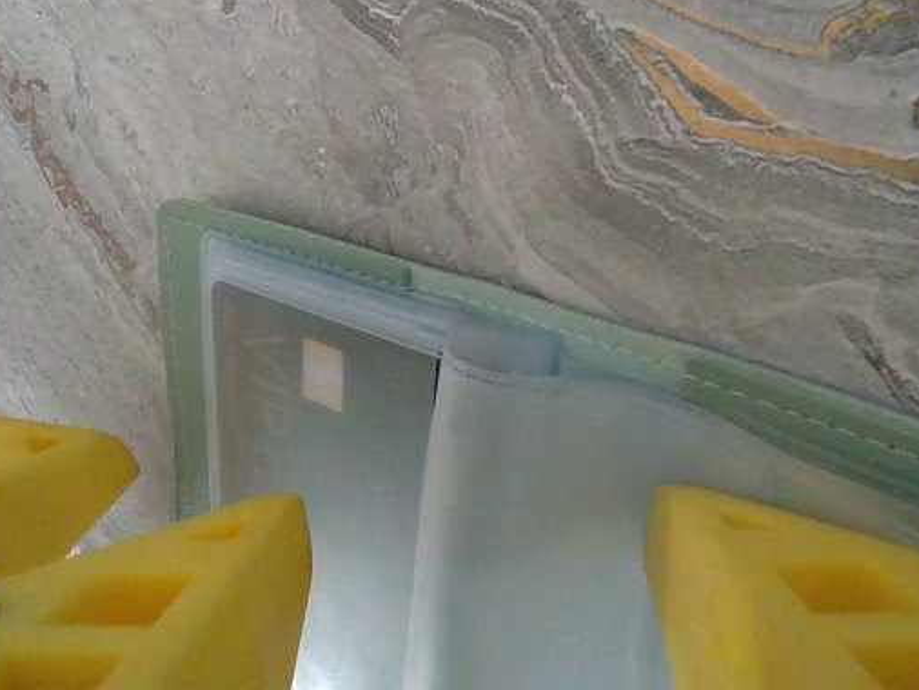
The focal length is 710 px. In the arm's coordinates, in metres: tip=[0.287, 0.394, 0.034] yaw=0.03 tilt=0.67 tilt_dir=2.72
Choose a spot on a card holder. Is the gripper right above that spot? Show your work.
Card holder: at (763, 400)
Where the gripper would land: (516, 497)
Offset right in the image: about 0.031 m
Offset up in the image: about 0.018 m
Image right, in the arm's axes = (cos(yaw), sin(yaw)) = (cos(0.03), sin(0.03)) = (1.000, 0.030)
Image up, in the arm's axes = (-sin(yaw), cos(yaw)) = (-0.030, 1.000)
Move = offset right * image right + offset up * image up = 0.031 * (1.000, 0.030) + 0.018 * (-0.030, 1.000) = (0.030, 0.019) m
Goal = tip + move = (0.287, 0.394) + (0.030, 0.019) = (0.317, 0.413) m
Length of the move = sqrt(0.030^2 + 0.019^2) = 0.036 m
Lined up (within 0.02 m)? 0.036 >= 0.02, so no
